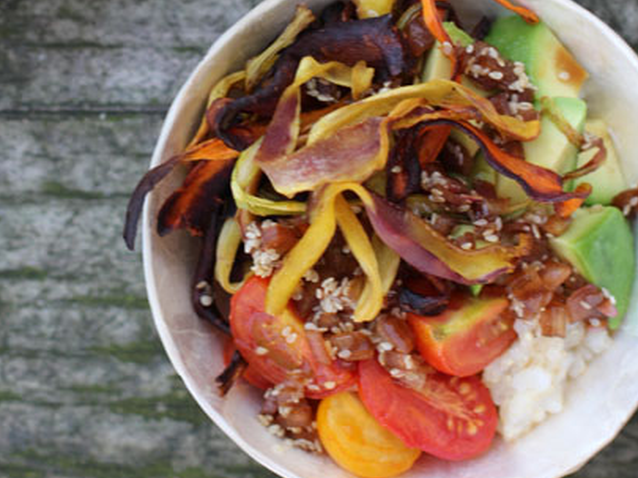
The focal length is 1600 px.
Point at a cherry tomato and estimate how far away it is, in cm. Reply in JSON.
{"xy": [432, 410], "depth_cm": 41.4}
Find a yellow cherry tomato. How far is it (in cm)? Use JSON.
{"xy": [361, 439], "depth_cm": 42.1}
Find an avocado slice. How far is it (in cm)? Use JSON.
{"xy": [600, 253], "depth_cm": 41.3}
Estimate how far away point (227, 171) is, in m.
0.422
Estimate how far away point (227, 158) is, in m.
0.418
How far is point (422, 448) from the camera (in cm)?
41.8
